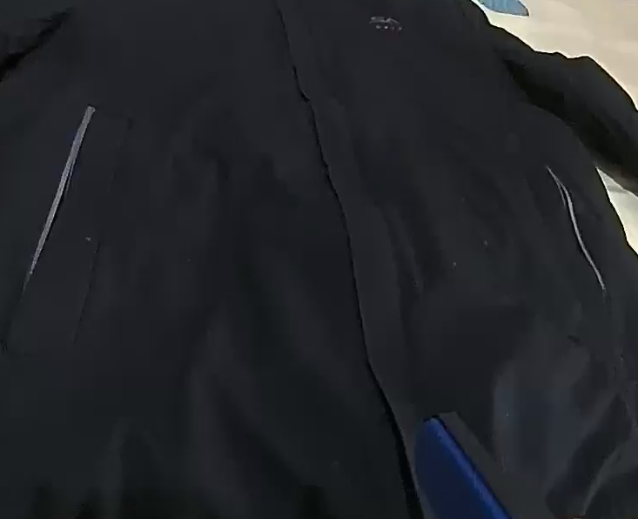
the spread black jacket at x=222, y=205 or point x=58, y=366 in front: Point x=58, y=366
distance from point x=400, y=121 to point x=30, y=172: 25.0 cm
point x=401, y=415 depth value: 23.6 cm
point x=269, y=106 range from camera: 35.8 cm
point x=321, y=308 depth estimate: 26.4 cm
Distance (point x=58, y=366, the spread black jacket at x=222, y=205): 12.8 cm
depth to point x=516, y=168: 37.0 cm
